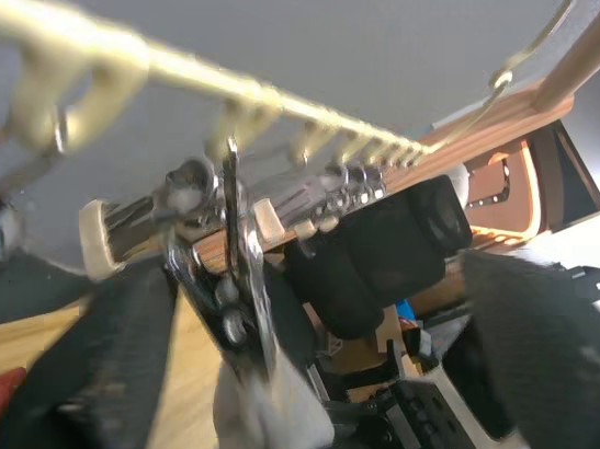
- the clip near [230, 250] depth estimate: 9.5 centimetres
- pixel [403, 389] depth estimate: 19.7 centimetres
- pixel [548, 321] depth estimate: 7.3 centimetres
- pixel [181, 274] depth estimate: 9.4 centimetres
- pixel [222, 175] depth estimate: 9.7 centimetres
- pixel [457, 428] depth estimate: 18.2 centimetres
